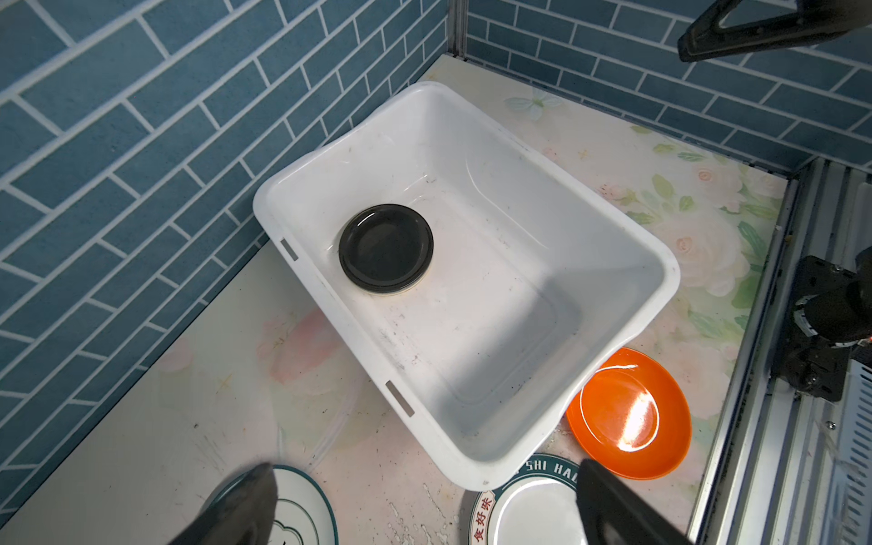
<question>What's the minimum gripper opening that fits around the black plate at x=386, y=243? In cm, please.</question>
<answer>Approximately 14.7 cm.</answer>
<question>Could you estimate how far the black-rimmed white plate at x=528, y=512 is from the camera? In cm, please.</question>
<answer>Approximately 36.3 cm.</answer>
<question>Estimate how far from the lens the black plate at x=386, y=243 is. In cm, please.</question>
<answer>Approximately 49.5 cm.</answer>
